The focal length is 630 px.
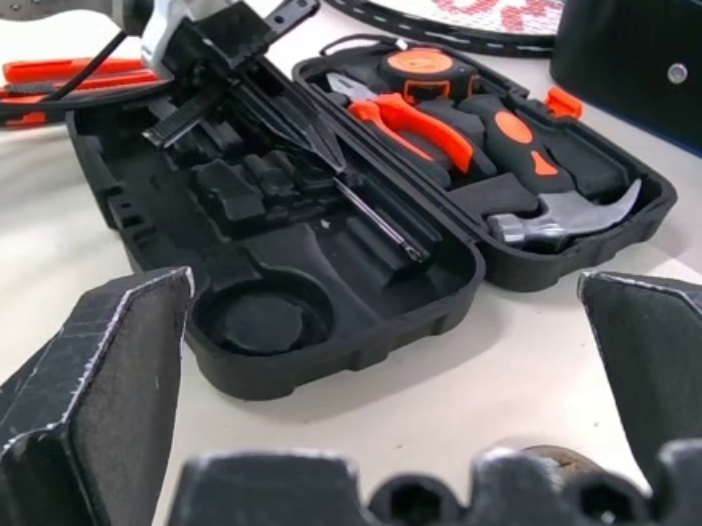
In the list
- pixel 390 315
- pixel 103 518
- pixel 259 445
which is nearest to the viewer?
pixel 103 518

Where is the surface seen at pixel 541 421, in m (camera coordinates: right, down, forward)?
(0.078, 0.065, 0.259)

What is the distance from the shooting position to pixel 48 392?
0.202 feet

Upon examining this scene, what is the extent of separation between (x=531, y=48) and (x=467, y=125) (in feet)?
0.725

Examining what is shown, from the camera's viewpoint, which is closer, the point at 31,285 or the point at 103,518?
the point at 103,518

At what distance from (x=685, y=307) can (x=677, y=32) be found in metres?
0.443

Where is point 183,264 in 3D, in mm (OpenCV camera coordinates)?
(-74, 0, 279)

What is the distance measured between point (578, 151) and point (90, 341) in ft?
1.219

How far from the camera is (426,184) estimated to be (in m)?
0.337

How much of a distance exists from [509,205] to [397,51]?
186 mm

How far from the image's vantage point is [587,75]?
500mm

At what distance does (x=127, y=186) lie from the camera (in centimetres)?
33.9

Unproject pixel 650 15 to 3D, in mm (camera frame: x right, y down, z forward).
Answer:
(213, -177, 452)

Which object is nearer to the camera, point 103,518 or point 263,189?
point 103,518

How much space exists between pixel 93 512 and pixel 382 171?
0.290 metres

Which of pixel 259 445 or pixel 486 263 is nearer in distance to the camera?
pixel 259 445

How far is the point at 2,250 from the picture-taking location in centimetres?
30.7

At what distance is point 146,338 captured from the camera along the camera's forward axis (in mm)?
80

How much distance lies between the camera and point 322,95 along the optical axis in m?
0.408

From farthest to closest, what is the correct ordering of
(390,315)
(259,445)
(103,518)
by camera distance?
(390,315), (259,445), (103,518)

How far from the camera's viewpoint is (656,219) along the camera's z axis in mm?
338

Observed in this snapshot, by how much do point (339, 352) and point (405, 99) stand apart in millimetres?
249

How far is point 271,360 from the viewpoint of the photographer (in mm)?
234
